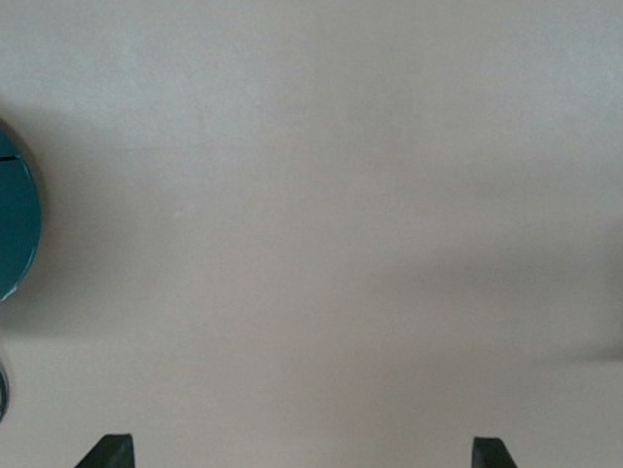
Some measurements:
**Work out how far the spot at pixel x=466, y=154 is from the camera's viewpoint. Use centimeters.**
58.8 centimeters.

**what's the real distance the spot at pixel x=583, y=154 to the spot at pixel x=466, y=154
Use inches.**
Roughly 4.8 inches in a straight line.

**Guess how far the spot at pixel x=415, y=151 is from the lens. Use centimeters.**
It's roughly 58.9 centimeters from the lens.

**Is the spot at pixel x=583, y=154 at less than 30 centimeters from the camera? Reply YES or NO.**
NO

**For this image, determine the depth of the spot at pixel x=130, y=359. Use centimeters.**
The camera is 63.8 centimeters from the spot at pixel x=130, y=359.

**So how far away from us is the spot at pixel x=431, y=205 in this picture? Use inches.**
Roughly 23.5 inches.

